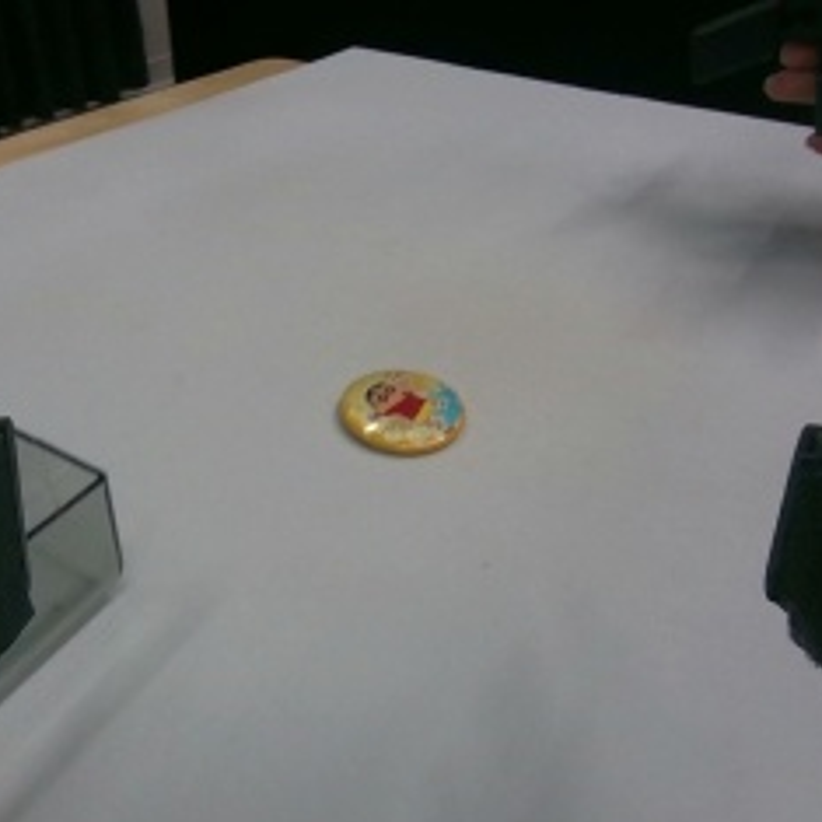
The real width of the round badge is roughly 4 centimetres.
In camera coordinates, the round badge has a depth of 27 centimetres.
